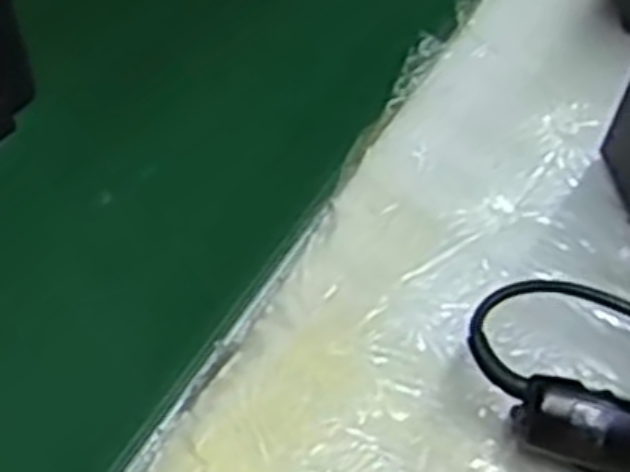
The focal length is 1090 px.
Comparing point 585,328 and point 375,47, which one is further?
point 375,47

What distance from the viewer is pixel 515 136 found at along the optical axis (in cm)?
68.1

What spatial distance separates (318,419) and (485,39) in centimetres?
28.4

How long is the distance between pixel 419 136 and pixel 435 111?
2.1cm

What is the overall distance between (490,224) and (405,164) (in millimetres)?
61

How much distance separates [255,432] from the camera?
1.831ft

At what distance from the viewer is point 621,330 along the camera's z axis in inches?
23.71

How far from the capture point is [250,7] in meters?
1.061

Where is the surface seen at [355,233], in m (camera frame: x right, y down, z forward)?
(0.022, -0.001, 0.628)

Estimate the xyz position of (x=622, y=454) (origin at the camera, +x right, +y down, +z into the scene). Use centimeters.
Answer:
(14.6, 10.4, 52.7)

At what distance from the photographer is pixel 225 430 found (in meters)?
0.558

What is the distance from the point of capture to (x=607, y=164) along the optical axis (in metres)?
0.654

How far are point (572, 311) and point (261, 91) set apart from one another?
0.571 metres

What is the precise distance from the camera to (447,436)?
563mm

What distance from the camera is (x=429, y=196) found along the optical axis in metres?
0.644

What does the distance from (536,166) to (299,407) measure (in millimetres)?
213

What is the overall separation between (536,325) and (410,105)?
0.535 ft

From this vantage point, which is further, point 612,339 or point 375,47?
point 375,47

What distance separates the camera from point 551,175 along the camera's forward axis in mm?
659

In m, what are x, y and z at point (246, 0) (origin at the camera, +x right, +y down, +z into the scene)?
(-0.067, -0.223, 1.058)
